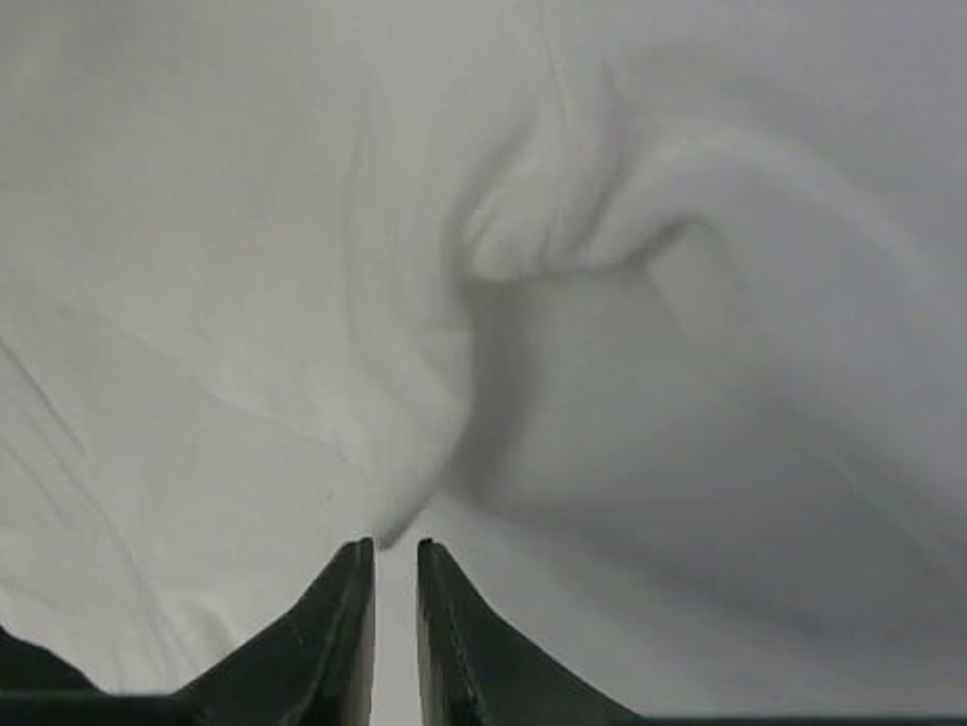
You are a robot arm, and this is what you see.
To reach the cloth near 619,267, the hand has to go right.
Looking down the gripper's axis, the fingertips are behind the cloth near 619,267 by 0.014 metres.
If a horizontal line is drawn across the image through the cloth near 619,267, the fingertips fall below it.
